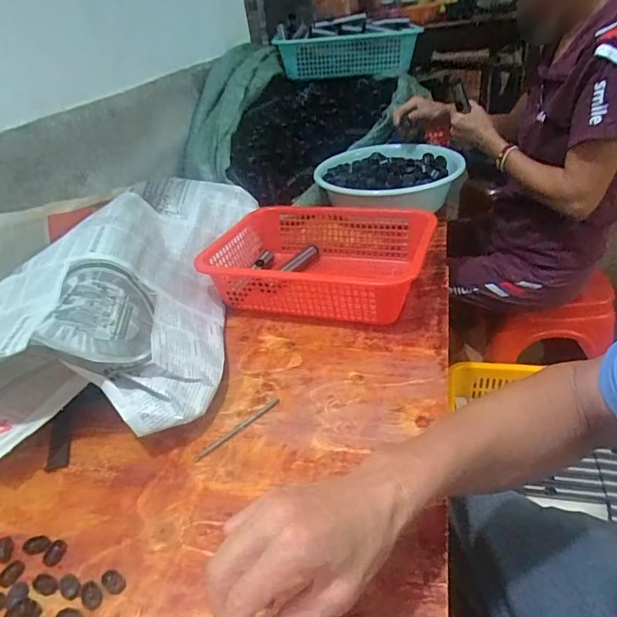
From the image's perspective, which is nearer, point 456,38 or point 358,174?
point 358,174

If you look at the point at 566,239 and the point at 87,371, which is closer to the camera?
the point at 87,371

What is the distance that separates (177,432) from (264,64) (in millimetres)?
783

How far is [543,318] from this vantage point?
996 mm

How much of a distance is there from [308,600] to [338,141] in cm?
94.5

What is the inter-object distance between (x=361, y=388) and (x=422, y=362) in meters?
0.089

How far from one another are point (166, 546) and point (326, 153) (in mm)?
869

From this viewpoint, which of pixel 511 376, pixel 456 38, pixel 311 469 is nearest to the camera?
pixel 311 469

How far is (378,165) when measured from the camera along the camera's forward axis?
0.888m

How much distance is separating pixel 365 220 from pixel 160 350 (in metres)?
0.414

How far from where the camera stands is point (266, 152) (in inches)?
38.86

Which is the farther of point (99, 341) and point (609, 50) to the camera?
point (609, 50)

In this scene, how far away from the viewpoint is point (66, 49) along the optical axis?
0.818 metres

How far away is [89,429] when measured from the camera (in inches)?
20.93

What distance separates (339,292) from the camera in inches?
24.33

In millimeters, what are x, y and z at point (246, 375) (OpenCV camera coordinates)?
(-81, 88, 596)

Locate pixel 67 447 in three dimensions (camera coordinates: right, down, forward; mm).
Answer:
(-274, 158, 519)

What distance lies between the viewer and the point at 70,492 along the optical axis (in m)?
0.470

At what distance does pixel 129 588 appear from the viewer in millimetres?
379

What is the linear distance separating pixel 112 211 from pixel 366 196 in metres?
0.407

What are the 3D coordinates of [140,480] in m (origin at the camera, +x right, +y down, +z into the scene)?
(-0.174, 0.179, 0.472)

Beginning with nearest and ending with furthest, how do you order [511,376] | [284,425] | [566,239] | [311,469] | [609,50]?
[311,469] → [284,425] → [609,50] → [566,239] → [511,376]

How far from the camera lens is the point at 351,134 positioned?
3.340 ft
